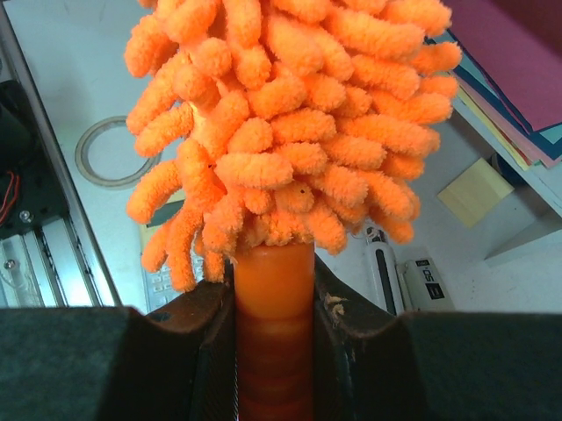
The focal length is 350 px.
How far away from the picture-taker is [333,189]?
78 millimetres

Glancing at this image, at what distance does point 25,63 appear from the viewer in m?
0.444

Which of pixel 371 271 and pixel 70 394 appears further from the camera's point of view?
pixel 371 271

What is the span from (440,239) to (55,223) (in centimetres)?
41.5

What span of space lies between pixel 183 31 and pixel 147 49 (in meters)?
0.021

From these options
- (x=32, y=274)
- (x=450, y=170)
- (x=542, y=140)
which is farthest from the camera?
(x=450, y=170)

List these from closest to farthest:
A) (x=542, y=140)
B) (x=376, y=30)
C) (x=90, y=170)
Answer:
(x=376, y=30), (x=542, y=140), (x=90, y=170)

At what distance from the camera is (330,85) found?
7.2 centimetres

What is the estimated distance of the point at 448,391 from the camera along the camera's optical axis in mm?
31

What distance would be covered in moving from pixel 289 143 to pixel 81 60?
49.1 cm

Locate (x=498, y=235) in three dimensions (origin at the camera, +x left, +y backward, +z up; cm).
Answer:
(-24.4, -38.6, -2.4)

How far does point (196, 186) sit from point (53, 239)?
356mm

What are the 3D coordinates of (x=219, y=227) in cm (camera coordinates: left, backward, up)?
(1.4, -8.0, -0.3)

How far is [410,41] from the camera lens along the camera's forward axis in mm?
71

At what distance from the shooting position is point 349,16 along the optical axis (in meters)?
0.073

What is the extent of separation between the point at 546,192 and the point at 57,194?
458 mm

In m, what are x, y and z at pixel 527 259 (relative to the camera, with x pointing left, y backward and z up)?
(-0.271, -0.377, -0.049)

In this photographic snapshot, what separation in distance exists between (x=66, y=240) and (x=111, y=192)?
2.63 inches

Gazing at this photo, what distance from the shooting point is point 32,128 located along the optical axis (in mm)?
397

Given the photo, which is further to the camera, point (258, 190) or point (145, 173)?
point (145, 173)

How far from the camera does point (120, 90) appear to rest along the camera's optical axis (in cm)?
43.2

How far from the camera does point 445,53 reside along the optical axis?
0.084 m

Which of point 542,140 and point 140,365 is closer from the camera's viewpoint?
point 140,365
